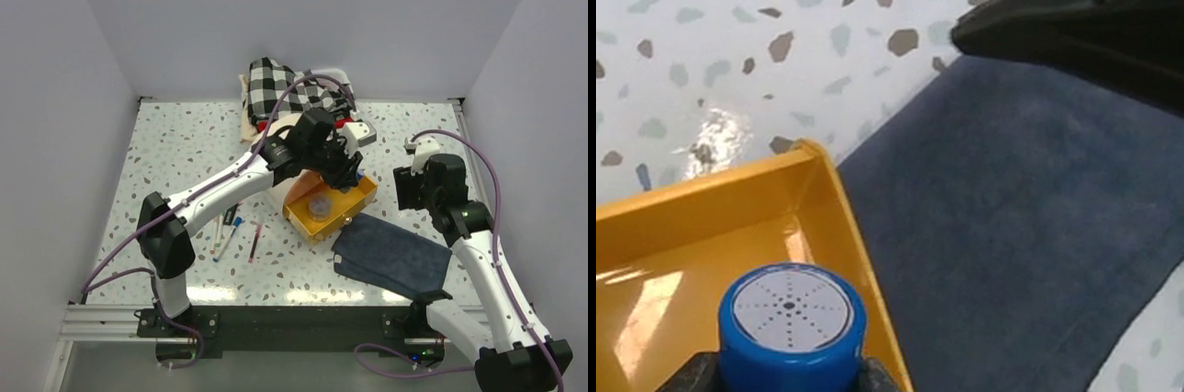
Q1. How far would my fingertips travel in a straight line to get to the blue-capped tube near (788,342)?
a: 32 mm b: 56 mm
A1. a

